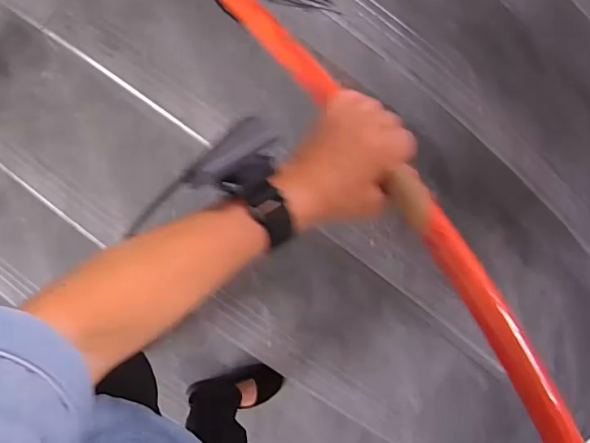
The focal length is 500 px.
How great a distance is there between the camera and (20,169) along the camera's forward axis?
90.8 cm

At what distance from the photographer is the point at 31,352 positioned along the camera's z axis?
0.735 ft

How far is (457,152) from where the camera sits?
97.4 centimetres

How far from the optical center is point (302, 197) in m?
0.36

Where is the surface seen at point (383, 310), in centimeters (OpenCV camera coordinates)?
(20.3, 19.7, 110.1)

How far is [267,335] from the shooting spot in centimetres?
105.1

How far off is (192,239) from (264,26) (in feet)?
0.93

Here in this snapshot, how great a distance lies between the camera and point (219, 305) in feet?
3.35

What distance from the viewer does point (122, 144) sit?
3.226ft

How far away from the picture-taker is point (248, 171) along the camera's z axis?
344mm

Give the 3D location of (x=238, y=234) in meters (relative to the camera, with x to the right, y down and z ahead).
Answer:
(-0.037, 0.008, 0.332)

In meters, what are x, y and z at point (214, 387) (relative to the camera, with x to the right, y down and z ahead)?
(-0.165, 0.385, 1.109)

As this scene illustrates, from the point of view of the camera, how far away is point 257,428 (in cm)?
118.8
